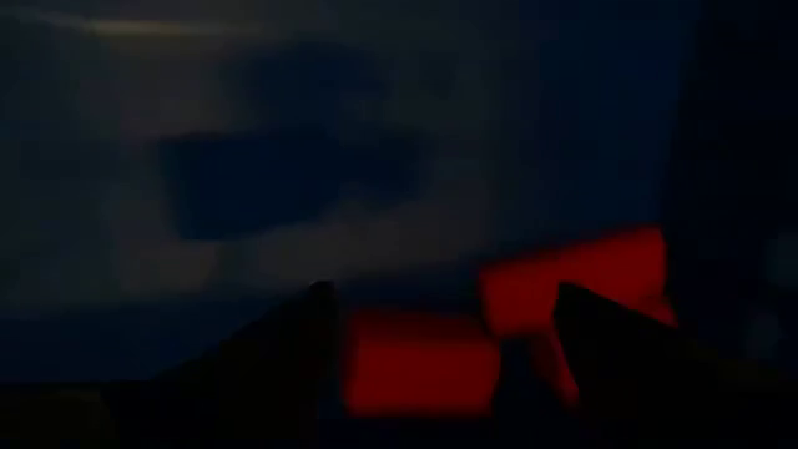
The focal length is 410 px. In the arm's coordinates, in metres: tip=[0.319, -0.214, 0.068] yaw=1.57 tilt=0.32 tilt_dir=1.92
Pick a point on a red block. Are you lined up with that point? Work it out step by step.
Red block: pixel (419, 356)
Going straight down, the gripper lands at: (377, 230)
Error right in the image ≈ 0.010 m
Error up in the image ≈ -0.047 m
Image right, in the arm's axes = (cos(yaw), sin(yaw)) = (cos(1.57), sin(1.57)) = (0.001, 1.000)
Image up, in the arm's axes = (-sin(yaw), cos(yaw)) = (-1.000, 0.001)
Move = error right × image right + error up × image up = 0.010 × (0.001, 1.000) + (-0.047) × (-1.000, 0.001) = (0.047, 0.010) m
Target = tip + move = (0.319, -0.214) + (0.047, 0.010) = (0.366, -0.204) m
Length of the move = √(0.047² + 0.010²) = 0.048 m
Lined up (within 0.02 m)? 0.048 ≥ 0.02, so no
